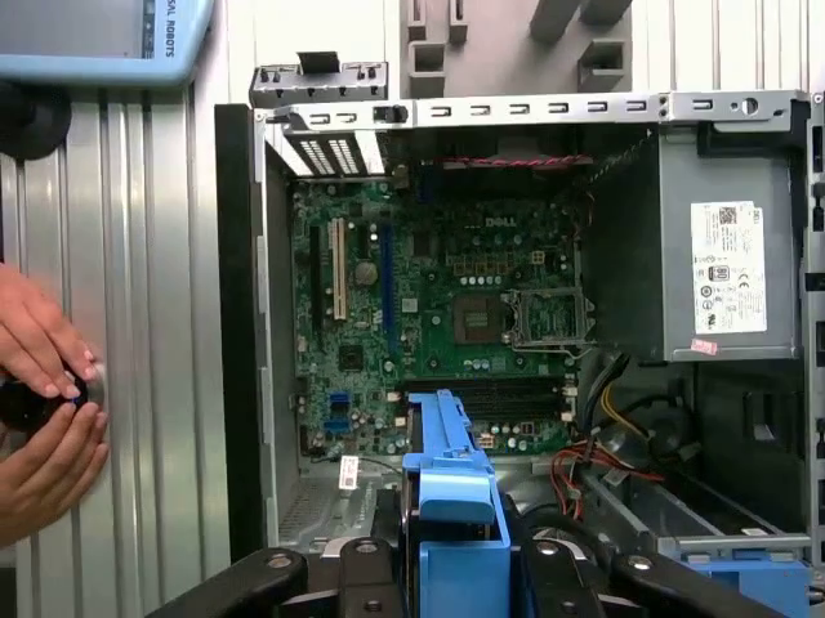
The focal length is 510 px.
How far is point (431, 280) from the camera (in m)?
0.44
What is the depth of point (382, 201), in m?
0.44
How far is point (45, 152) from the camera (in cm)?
45.9
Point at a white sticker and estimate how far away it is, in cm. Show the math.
Position in the image: (726, 228)
Edge pixels: (726, 203), (731, 333)
Apparent span = √((731 − 726)² + (333 − 203)²) = 130 px
Real span ≈ 7.7 cm
Distance from the camera = focal length × real span ÷ apparent span = 510 × 7.7 ÷ 130 = 30.2 cm
